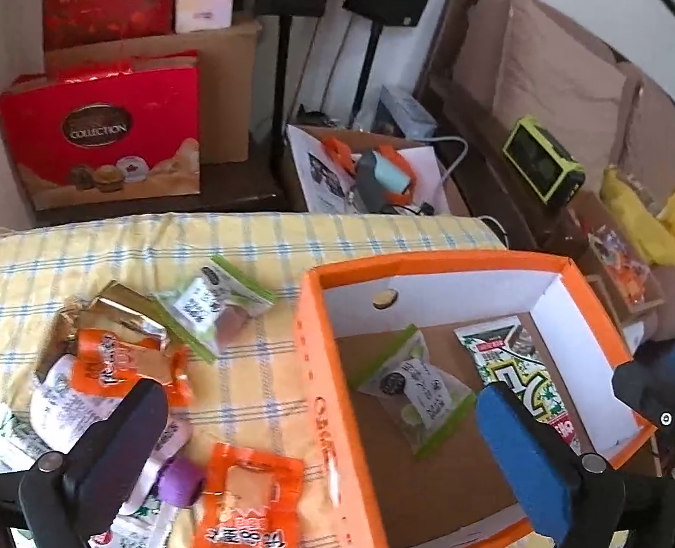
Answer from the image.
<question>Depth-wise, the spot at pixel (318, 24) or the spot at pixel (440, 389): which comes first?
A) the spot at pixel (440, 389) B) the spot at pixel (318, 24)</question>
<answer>A)</answer>
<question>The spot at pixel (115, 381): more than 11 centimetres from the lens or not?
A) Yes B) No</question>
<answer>A)</answer>
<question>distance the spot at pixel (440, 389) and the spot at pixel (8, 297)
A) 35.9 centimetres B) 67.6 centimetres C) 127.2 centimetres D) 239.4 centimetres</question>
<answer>A)</answer>
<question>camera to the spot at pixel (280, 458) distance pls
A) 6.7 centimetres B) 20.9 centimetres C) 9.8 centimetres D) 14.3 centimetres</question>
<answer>B)</answer>
